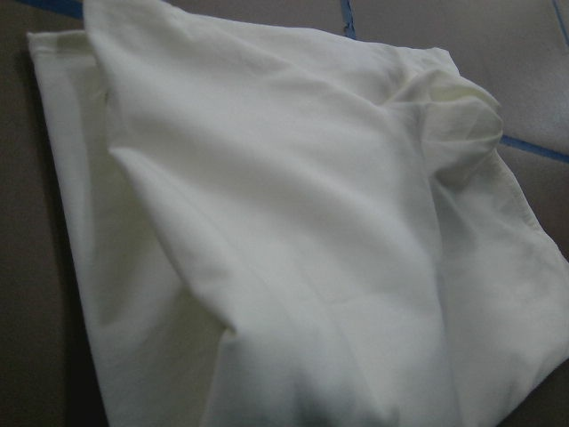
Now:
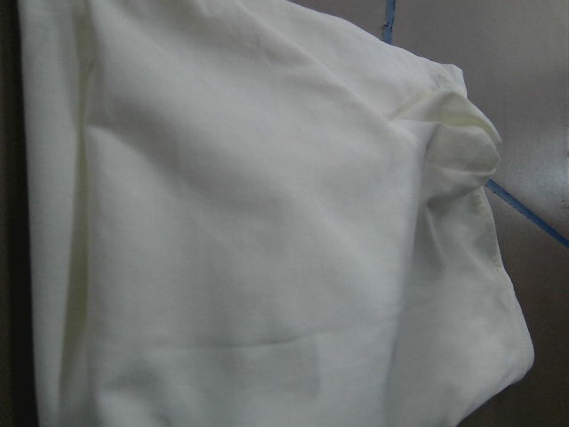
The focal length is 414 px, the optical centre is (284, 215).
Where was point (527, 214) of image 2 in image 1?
[551, 155]
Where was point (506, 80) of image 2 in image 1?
[487, 33]
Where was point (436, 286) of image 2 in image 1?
[476, 257]
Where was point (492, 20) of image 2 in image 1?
out of view
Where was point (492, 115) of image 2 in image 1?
[483, 71]
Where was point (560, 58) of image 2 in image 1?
out of view
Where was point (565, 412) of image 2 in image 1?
out of view
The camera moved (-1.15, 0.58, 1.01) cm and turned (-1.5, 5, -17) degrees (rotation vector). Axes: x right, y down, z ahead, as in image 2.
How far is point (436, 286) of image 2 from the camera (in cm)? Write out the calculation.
Match in image 1: (476, 257)
Lens distortion: small
Corrected for the turn = (476, 257) rotated by (1.5, -5, 17) degrees = (416, 292)
Disparity in x = 416 − 436 = -20 px
Pixels from centre = 416 − 284 = 132 px
Depth = (focal length × move right − pixels from centre × move ahead) ÷ disparity = (414 × (-1.15) − 132 × 1.01) ÷ (-20) = (-476.1 − 133.32) ÷ (-20) = -609.42 ÷ (-20) = 30.5 cm
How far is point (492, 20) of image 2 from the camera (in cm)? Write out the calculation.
Match in image 1: out of view, so can't triangulate
Estimated depth ≈ 43.3 cm
